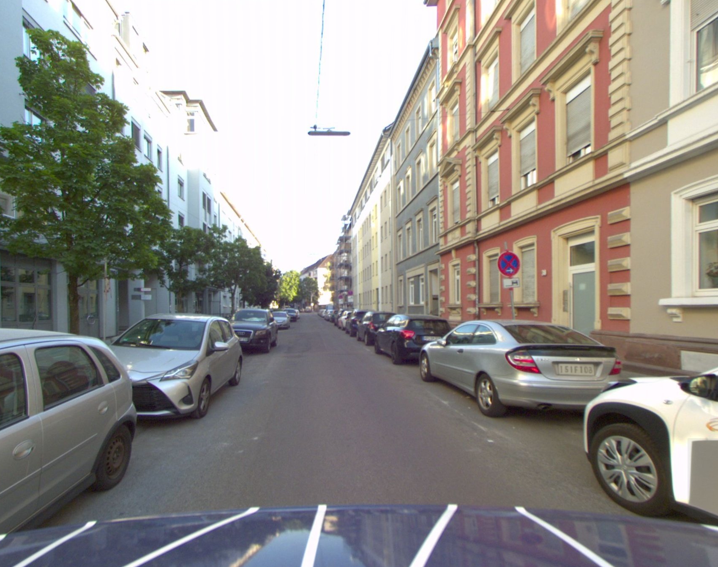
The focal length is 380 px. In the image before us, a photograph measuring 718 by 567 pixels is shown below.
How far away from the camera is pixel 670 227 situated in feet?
26.0

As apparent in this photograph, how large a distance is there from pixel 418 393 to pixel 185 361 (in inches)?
177

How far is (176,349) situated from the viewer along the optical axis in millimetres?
6787

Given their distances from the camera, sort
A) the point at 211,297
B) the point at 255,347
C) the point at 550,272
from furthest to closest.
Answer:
the point at 211,297 → the point at 255,347 → the point at 550,272

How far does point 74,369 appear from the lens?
112 inches

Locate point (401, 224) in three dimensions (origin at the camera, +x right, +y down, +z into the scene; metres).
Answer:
(2.92, -4.18, 29.01)

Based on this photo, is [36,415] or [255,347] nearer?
[36,415]

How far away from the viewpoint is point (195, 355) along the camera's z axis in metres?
5.61

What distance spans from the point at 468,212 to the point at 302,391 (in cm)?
1157

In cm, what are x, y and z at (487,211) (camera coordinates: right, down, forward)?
(479, -268, 1554)

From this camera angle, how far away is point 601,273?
31.2 ft

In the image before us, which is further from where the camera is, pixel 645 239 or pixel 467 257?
pixel 467 257

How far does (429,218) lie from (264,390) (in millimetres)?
16458

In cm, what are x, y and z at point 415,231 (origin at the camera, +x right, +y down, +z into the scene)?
(344, -322, 2513)

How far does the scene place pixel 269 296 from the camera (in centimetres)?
4378

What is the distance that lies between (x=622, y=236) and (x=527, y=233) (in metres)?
3.73

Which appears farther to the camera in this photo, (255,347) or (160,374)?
(255,347)

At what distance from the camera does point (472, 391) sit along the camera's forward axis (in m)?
6.05

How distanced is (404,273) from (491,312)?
1321 cm

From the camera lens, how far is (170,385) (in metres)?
4.92

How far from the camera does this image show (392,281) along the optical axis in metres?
30.8

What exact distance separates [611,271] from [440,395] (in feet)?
15.9

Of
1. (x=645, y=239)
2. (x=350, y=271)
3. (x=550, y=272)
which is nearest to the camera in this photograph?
(x=645, y=239)
